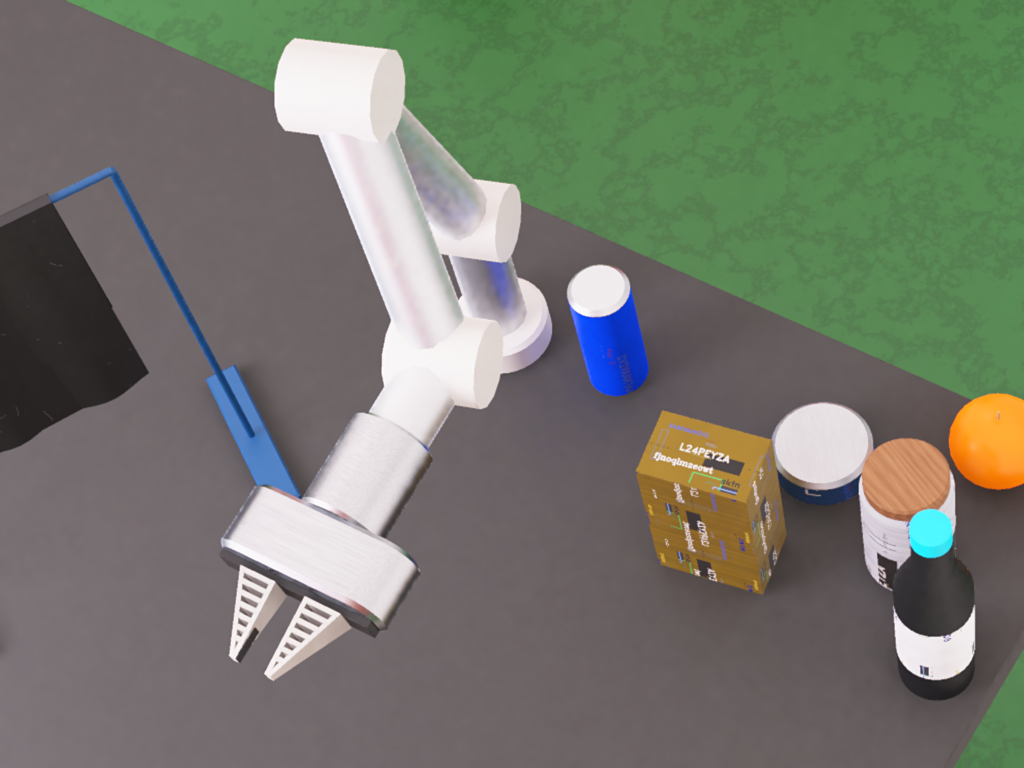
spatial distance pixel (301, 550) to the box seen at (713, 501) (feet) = 1
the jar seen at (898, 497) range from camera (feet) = 6
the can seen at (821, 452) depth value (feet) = 6
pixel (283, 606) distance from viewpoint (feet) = 6
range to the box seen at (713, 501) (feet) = 6
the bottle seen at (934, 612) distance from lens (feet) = 5
